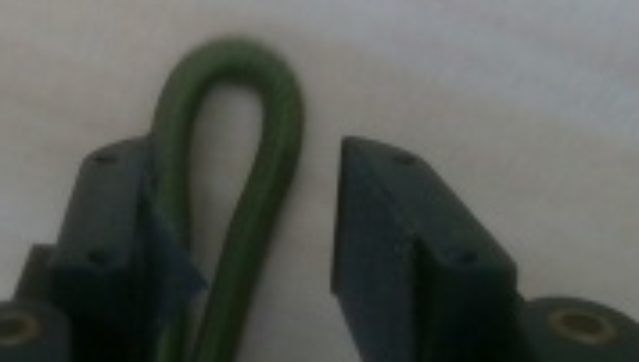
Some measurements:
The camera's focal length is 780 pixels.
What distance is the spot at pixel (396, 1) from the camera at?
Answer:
0.134m
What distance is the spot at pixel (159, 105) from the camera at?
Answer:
0.131m
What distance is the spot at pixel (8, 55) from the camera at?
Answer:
0.129m
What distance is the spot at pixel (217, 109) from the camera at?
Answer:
0.135m
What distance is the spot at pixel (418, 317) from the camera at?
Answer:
0.078m
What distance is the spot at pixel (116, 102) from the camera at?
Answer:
0.132m
